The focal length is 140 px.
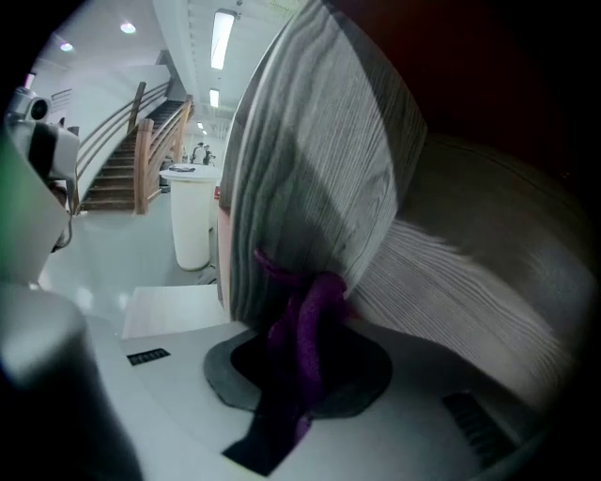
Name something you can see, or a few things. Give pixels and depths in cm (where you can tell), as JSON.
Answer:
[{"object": "grey wood-grain divider", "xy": [319, 161], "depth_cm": 5.7}, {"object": "cloth", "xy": [319, 302]}]

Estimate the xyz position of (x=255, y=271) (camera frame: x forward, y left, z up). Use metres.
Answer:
(0.083, 0.028, -0.019)

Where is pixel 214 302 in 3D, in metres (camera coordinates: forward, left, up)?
(0.413, 0.292, -0.211)

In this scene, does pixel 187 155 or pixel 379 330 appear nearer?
pixel 379 330

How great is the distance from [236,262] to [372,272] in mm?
140

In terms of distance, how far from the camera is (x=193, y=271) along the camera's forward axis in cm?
96.6

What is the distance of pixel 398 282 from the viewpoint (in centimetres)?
12.1

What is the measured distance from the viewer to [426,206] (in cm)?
10.0

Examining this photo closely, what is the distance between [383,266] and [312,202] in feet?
0.381

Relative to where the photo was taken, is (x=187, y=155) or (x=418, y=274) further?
(x=187, y=155)

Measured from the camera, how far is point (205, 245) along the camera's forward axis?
995 millimetres

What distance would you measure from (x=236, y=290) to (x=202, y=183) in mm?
1037

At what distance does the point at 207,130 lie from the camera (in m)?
2.834

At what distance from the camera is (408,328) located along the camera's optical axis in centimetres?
10.6

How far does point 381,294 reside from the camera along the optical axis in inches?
5.30

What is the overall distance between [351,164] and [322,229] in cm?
3.8

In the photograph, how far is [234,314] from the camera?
0.316 ft

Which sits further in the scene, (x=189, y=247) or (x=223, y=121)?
(x=223, y=121)
